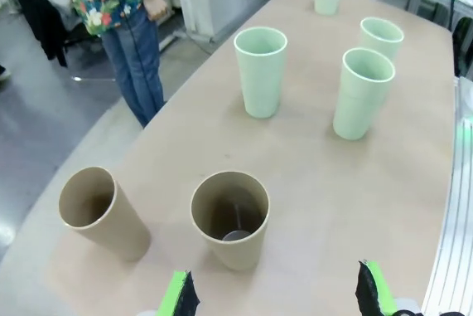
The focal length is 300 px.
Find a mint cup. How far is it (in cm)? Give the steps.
Position in the image: (259, 46)
Edge pixels: (239, 72), (283, 72)
Apparent size = 283 - 239 = 44 px
Physical size ~ 7.5 cm
Distance = focal length * physical size / apparent size = 300 * 7.5 / 44 = 51.1 cm
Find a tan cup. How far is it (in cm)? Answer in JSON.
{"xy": [108, 225], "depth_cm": 32.8}
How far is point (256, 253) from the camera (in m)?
0.375
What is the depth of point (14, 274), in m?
1.315
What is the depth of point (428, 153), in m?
0.529
